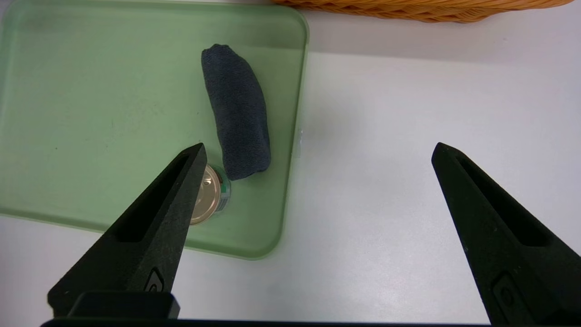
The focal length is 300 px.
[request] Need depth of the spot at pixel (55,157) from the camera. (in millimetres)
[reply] Approx. 350 millimetres.
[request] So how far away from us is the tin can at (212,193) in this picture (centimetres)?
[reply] Approx. 28 centimetres.
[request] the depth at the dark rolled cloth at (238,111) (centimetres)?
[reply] Approx. 27 centimetres.
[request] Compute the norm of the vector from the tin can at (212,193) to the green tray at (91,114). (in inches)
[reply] Approx. 8 inches.
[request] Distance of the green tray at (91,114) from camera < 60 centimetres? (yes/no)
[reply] Yes.
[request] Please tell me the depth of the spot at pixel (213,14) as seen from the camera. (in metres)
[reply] Approx. 0.33 metres.
